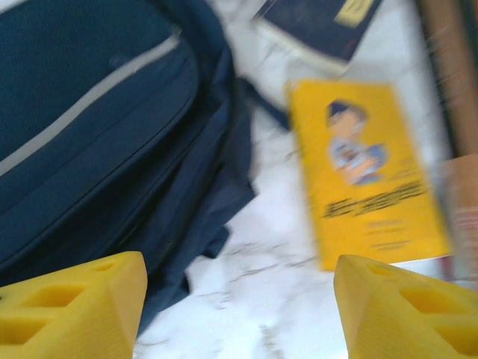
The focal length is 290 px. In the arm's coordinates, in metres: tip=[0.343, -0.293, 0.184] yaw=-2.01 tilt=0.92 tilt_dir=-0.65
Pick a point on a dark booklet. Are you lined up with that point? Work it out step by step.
Dark booklet: at (321, 31)
Going straight down, the gripper lands at: (190, 282)
Offset right in the picture ~ 0.142 m
Offset up in the picture ~ 0.301 m
Picture right, in the arm's axes = (cos(yaw), sin(yaw)) = (cos(-2.01), sin(-2.01)) = (-0.425, -0.905)
Picture up, in the arm's axes = (-sin(yaw), cos(yaw)) = (0.905, -0.425)
Move = offset right * picture right + offset up * picture up = 0.142 * (-0.425, -0.905) + 0.301 * (0.905, -0.425) = (0.212, -0.256) m
Target = tip + move = (0.343, -0.293) + (0.212, -0.256) = (0.555, -0.549) m
Distance to move = sqrt(0.212**2 + (-0.256)**2) = 0.332 m
Lined up (within 0.02 m)? 0.332 >= 0.02, so no
